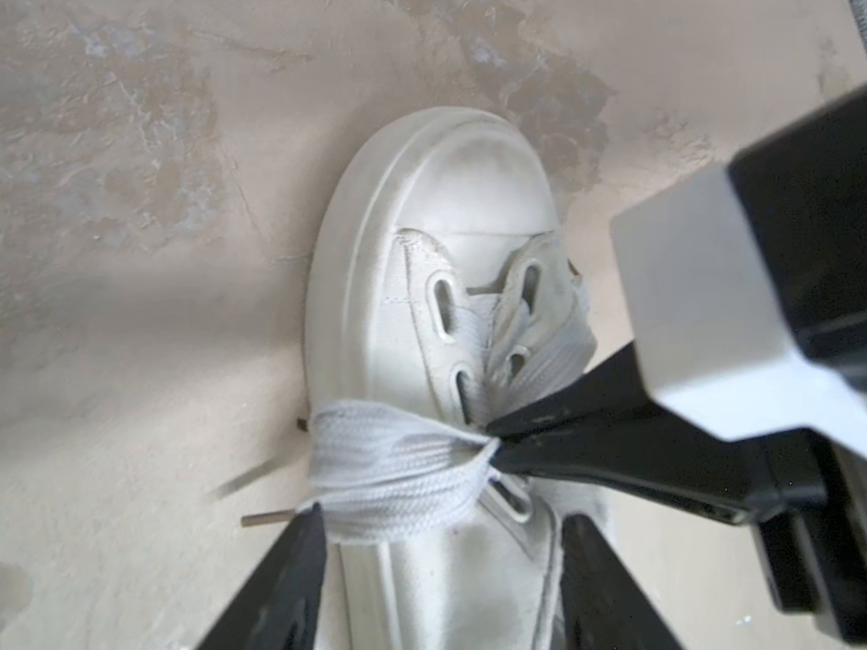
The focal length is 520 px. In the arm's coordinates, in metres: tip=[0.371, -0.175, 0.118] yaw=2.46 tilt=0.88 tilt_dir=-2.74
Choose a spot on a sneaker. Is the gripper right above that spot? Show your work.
Sneaker: pixel (448, 330)
Going straight down, the gripper lands at: (334, 503)
Offset right in the picture ≈ 0.040 m
Offset up in the picture ≈ 0.048 m
Picture right, in the arm's axes = (cos(yaw), sin(yaw)) = (cos(2.46), sin(2.46)) = (-0.777, 0.630)
Picture up, in the arm's axes = (-sin(yaw), cos(yaw)) = (-0.630, -0.777)
Move = offset right × picture right + offset up × picture up = 0.040 × (-0.777, 0.630) + 0.048 × (-0.630, -0.777) = (-0.061, -0.012) m
Goal = tip + move = (0.371, -0.175) + (-0.061, -0.012) = (0.310, -0.187) m
Length of the move = √((-0.061)² + (-0.012)²) = 0.062 m
Lined up (within 0.02 m)? 0.062 ≥ 0.02, so no
